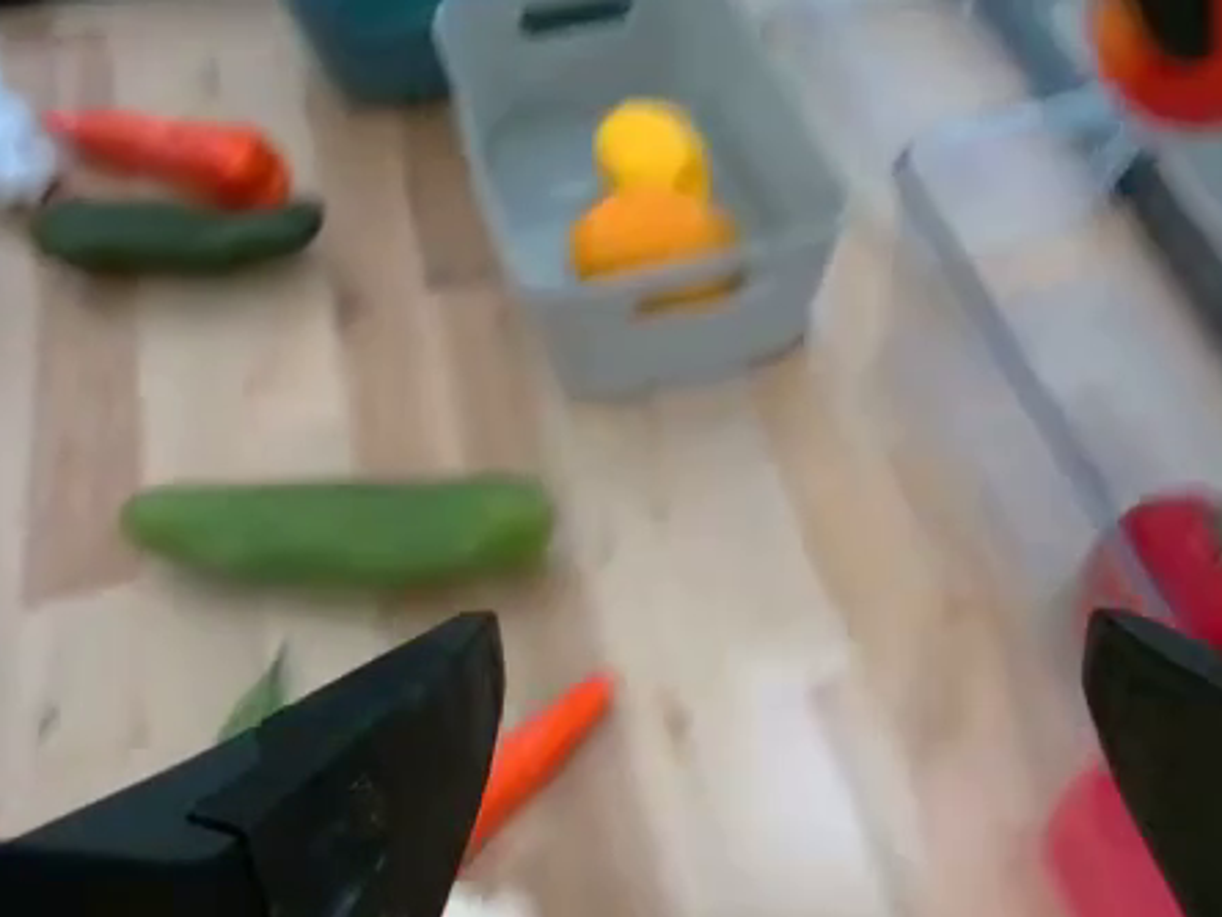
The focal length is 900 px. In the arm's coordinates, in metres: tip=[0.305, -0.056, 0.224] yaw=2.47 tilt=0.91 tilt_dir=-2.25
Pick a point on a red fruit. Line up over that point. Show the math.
Red fruit: at (1212, 554)
Going straight down, the gripper lands at: (734, 908)
Error right in the image ≈ 0.158 m
Error up in the image ≈ 0.100 m
Image right, in the arm's axes = (cos(yaw), sin(yaw)) = (cos(2.47), sin(2.47)) = (-0.783, 0.622)
Image up, in the arm's axes = (-sin(yaw), cos(yaw)) = (-0.622, -0.783)
Move = error right × image right + error up × image up = 0.158 × (-0.783, 0.622) + 0.100 × (-0.622, -0.783) = (-0.186, 0.020) m
Goal = tip + move = (0.305, -0.056) + (-0.186, 0.020) = (0.119, -0.036) m
Length of the move = √((-0.186)² + 0.020²) = 0.187 m
Lined up already (within 0.02 m)? 0.187 ≥ 0.02, so no
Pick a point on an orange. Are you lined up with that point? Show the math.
Orange: at (650, 224)
Going straight down, the gripper lands at: (734, 908)
Error right in the image ≈ -0.036 m
Error up in the image ≈ 0.256 m
Image right, in the arm's axes = (cos(yaw), sin(yaw)) = (cos(2.47), sin(2.47)) = (-0.783, 0.622)
Image up, in the arm's axes = (-sin(yaw), cos(yaw)) = (-0.622, -0.783)
Move = error right × image right + error up × image up = -0.036 × (-0.783, 0.622) + 0.256 × (-0.622, -0.783) = (-0.131, -0.223) m
Goal = tip + move = (0.305, -0.056) + (-0.131, -0.223) = (0.174, -0.279) m
Length of the move = √((-0.131)² + (-0.223)²) = 0.259 m
Lined up (within 0.02 m)? 0.259 ≥ 0.02, so no
